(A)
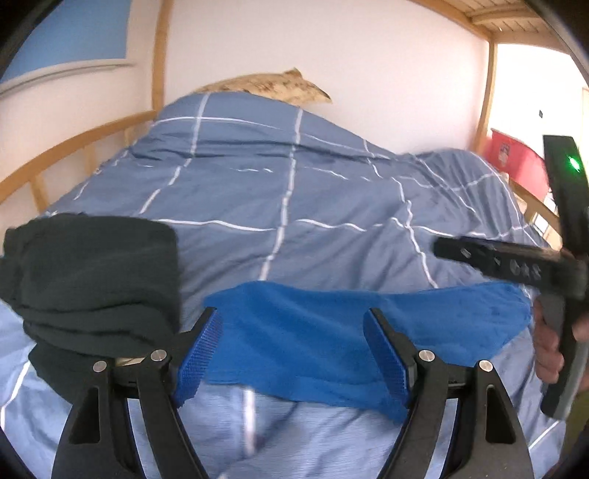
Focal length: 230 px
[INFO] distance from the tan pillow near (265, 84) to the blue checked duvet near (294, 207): 22 inches
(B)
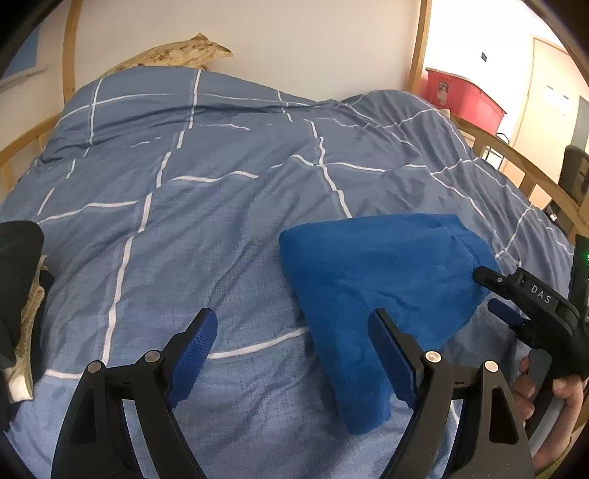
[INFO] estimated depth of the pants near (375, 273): 8 inches
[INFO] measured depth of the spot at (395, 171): 18 inches
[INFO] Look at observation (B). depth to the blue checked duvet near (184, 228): 10 inches
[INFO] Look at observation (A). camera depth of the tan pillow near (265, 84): 26 inches
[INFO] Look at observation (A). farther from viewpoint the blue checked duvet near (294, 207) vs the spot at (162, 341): the blue checked duvet near (294, 207)
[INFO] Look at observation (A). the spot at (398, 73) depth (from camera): 31 inches
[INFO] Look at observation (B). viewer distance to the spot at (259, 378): 6 inches
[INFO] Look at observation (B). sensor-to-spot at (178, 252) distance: 10 inches
